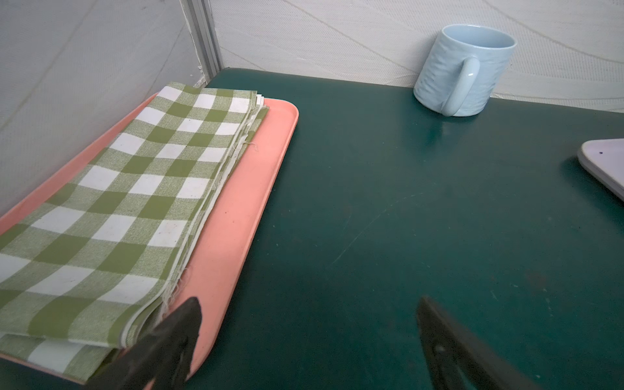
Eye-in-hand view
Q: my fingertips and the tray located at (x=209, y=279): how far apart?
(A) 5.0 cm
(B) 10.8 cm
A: (B) 10.8 cm
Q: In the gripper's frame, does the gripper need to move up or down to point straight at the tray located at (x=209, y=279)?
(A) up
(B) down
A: (B) down
